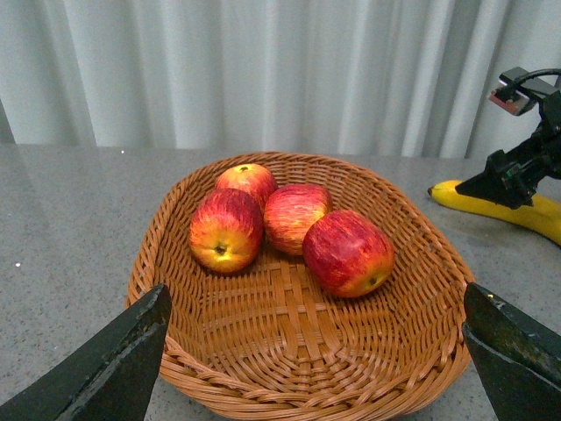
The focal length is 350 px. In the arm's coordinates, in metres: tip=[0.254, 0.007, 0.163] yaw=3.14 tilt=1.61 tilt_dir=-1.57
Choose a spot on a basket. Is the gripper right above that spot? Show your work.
Basket: pixel (289, 399)
Where the gripper would land: below the picture
Gap right in the picture ~ -0.001 m
Gap up in the picture ~ 0.020 m
Picture right, in the arm's axes = (cos(yaw), sin(yaw)) = (cos(3.14), sin(3.14)) = (-1.000, 0.002)
Picture up, in the arm's axes = (-sin(yaw), cos(yaw)) = (-0.002, -1.000)
Move = gap right * picture right + gap up * picture up = -0.001 * (-1.000, 0.002) + 0.020 * (-0.002, -1.000) = (0.001, -0.020) m
New position = tip + move = (0.254, 0.007) + (0.001, -0.020) = (0.255, -0.013) m
Length of the move = sqrt(0.001**2 + (-0.020)**2) = 0.02002 m
Lined up (within 0.02 m)? 0.02002 >= 0.02, so no
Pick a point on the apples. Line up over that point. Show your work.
Apples: pixel (346, 251)
Where the gripper would land: below the picture
Gap right in the picture ~ 0.045 m
Gap up in the picture ~ 0.141 m
Picture right, in the arm's axes = (cos(yaw), sin(yaw)) = (cos(3.14), sin(3.14)) = (-1.000, 0.002)
Picture up, in the arm's axes = (-sin(yaw), cos(yaw)) = (-0.002, -1.000)
Move = gap right * picture right + gap up * picture up = 0.045 * (-1.000, 0.002) + 0.141 * (-0.002, -1.000) = (-0.045, -0.141) m
New position = tip + move = (0.254, 0.007) + (-0.045, -0.141) = (0.209, -0.134) m
Length of the move = sqrt((-0.045)**2 + (-0.141)**2) = 0.148 m
Lined up to begin with (within 0.02 m)? 0.148 >= 0.02, so no
